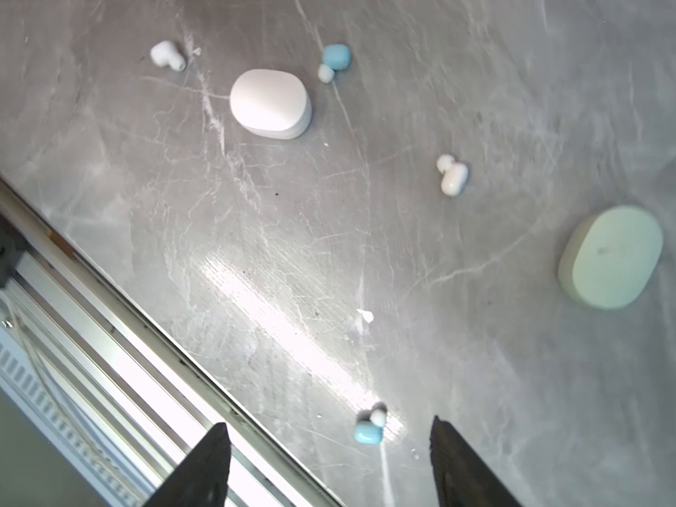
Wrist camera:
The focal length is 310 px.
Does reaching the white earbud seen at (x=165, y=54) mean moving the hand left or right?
left
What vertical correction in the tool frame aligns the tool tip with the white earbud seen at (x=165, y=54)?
4.6 inches up
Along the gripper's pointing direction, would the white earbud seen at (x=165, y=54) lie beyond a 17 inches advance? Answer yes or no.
no
